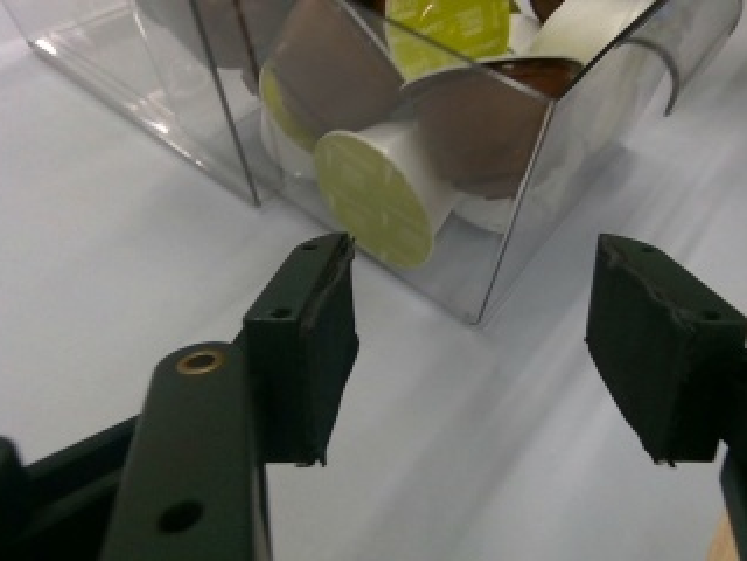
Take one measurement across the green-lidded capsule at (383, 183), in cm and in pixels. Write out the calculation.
Physical size ≈ 4.6 cm
Edges: (348, 131), (431, 255)
Apparent size = √((431 − 348)² + (255 − 131)²) = 149 px
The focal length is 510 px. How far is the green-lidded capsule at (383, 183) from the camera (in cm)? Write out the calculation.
Depth = focal length × physical size ÷ apparent size = 510 × 4.6 ÷ 149 = 15.7 cm
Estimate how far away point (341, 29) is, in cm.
13.5
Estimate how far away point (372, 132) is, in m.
0.153
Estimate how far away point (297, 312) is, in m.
0.079
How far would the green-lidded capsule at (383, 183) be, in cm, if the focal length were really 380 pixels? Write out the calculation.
Depth = focal length × physical size ÷ apparent size = 380 × 4.6 ÷ 149 = 11.7 cm
